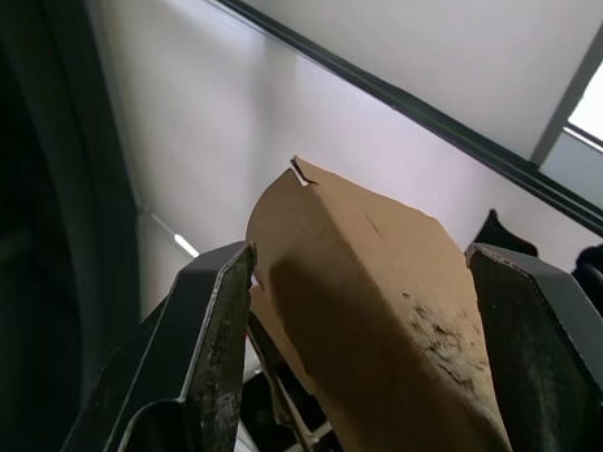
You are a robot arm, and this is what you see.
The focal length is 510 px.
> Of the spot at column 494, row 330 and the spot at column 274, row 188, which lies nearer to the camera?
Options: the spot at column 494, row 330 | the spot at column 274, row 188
the spot at column 494, row 330
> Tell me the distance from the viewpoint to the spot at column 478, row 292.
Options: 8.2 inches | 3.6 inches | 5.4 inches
3.6 inches
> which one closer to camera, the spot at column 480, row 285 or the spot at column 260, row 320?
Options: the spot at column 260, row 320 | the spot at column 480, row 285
the spot at column 480, row 285
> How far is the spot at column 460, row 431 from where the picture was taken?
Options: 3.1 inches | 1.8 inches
3.1 inches
